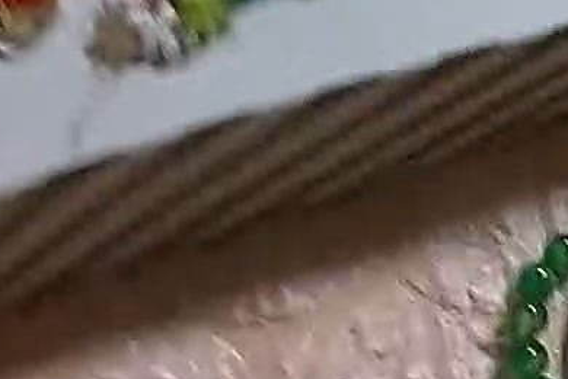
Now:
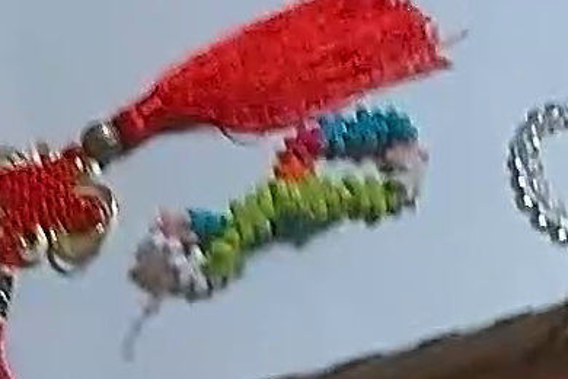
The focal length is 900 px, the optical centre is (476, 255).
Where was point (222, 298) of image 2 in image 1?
[201, 61]
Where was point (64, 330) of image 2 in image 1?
out of view
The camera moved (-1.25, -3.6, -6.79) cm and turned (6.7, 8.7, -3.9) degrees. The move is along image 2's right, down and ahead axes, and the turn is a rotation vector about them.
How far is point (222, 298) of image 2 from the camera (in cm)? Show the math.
Same point in image 1: (201, 61)
Lens distortion: too large to triangulate
Depth by eye ≈ 23.9 cm
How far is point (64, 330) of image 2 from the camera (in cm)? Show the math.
Same point in image 1: out of view, so can't triangulate
Depth by eye ≈ 22.0 cm
